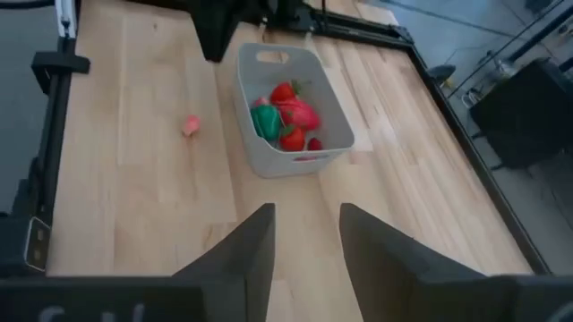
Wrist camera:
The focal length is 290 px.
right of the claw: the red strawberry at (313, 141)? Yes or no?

Yes

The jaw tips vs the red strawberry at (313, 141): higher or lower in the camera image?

Lower

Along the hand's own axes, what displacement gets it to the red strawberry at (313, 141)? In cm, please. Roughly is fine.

4 centimeters right; 8 centimeters down; 35 centimeters forward

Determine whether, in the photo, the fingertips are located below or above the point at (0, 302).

Above

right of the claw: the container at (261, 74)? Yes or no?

No

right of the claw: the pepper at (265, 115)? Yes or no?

No

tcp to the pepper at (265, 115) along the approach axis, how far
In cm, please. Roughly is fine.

32 centimeters

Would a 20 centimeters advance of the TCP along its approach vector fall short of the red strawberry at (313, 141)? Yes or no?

Yes

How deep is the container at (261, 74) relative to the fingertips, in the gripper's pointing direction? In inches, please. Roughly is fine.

16 inches

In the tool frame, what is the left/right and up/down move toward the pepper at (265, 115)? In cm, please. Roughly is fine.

4 centimeters left; 3 centimeters down

